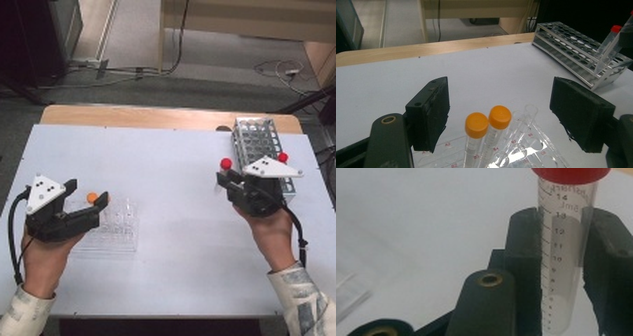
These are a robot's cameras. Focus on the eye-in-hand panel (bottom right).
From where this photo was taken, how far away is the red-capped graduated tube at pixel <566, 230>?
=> Roughly 8 cm
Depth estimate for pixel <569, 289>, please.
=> Roughly 10 cm
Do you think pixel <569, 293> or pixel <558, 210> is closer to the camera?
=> Pixel <558, 210>
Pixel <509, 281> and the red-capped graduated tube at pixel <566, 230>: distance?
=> Roughly 2 cm
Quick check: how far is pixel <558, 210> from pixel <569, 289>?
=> Roughly 3 cm
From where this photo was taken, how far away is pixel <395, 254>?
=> Roughly 32 cm
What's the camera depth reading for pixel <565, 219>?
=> Roughly 8 cm
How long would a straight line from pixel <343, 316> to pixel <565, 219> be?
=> Roughly 25 cm
